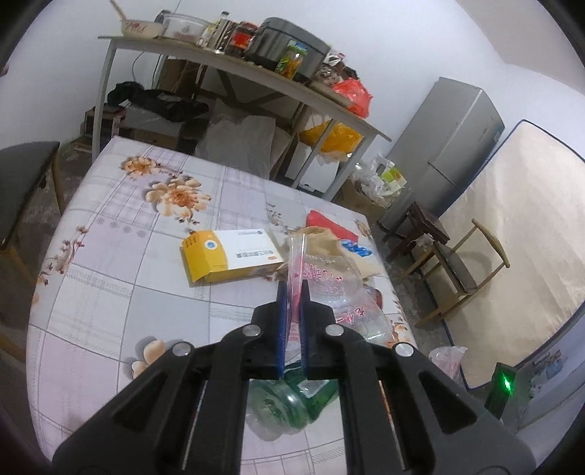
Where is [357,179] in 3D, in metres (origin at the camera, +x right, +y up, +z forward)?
(0.482, 0.406, 1.609)

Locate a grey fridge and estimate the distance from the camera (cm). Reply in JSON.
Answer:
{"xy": [450, 146], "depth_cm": 141.3}

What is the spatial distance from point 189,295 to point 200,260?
0.047 metres

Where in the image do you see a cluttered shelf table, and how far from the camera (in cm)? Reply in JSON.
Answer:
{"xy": [256, 69], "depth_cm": 55.2}

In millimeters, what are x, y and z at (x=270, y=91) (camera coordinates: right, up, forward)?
(-165, 1025, 1395)

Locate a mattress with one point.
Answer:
(512, 256)

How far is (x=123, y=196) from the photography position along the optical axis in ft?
0.980

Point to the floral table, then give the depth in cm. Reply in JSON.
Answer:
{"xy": [110, 256], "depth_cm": 22.0}

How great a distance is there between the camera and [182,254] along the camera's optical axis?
0.951ft

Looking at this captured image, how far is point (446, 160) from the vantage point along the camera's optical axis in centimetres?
149.3

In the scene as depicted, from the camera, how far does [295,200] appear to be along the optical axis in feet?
1.819

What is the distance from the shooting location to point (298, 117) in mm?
1369

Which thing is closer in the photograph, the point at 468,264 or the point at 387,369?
the point at 387,369

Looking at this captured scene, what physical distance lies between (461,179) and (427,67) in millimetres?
1158

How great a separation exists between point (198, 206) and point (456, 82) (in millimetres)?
2309

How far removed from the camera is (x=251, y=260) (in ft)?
0.999

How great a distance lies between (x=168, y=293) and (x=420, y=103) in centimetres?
247.6

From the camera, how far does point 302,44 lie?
55.9 centimetres

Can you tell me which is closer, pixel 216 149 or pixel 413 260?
pixel 216 149

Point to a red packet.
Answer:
(325, 223)

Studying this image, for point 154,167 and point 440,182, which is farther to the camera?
point 440,182

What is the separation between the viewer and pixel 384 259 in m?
1.582
